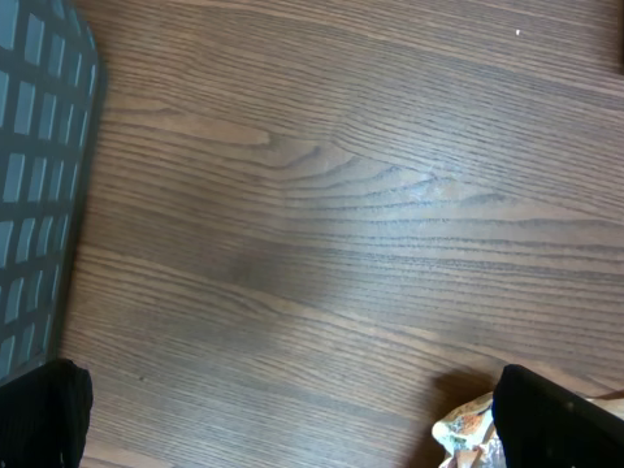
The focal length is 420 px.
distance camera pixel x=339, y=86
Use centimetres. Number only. 32.6
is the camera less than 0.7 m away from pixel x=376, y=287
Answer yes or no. yes
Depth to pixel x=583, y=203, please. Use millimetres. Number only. 335
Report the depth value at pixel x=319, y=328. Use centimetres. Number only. 33.9
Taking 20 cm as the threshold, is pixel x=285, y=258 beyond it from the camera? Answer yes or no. yes
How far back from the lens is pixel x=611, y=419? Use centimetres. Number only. 7.2
